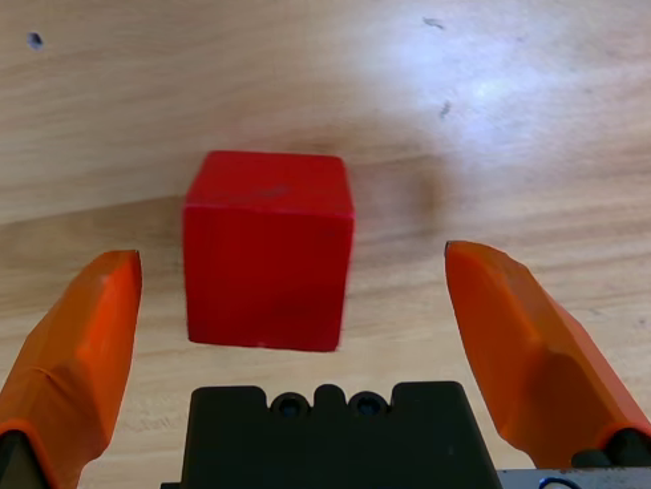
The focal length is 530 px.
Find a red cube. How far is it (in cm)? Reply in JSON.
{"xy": [269, 249], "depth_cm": 12.0}
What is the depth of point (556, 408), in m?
0.09
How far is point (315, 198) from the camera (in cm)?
12.3
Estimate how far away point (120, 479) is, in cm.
22.7
